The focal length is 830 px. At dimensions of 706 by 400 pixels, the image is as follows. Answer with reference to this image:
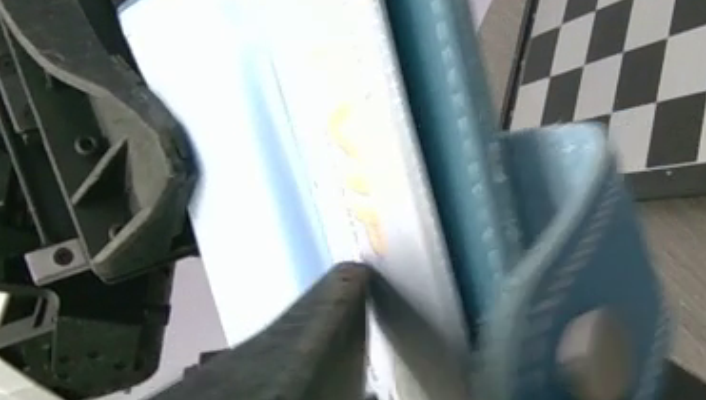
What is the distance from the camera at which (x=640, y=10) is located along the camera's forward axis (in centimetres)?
42.8

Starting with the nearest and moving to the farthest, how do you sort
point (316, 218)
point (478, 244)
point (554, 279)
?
point (554, 279)
point (478, 244)
point (316, 218)

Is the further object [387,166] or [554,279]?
[387,166]

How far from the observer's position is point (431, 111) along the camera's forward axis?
0.101 metres

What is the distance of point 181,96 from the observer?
0.197 meters

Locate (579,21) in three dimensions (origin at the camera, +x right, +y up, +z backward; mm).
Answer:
(137, 108, -484)

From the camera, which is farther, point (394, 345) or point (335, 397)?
point (394, 345)

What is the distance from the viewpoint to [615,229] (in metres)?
0.083

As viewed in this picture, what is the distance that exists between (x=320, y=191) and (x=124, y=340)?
25.6 centimetres

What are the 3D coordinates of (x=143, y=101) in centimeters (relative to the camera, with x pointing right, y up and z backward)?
(-5.0, 2.4, -21.1)

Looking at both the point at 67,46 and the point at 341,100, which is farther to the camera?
the point at 67,46

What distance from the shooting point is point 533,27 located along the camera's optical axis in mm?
534

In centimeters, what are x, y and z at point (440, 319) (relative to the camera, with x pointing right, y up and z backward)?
(1.2, -1.6, -11.2)

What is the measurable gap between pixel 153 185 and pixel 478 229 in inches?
5.30

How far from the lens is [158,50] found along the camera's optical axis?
7.84 inches

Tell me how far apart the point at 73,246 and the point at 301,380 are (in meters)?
0.192

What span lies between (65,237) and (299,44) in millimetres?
169

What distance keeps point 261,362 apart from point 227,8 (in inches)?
3.62

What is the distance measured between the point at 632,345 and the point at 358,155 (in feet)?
0.176

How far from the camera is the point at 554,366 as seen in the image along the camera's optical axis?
76 millimetres

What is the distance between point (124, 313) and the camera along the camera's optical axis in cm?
37.5

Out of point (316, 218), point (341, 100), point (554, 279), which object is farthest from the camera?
point (316, 218)

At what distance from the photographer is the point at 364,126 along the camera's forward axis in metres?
0.116
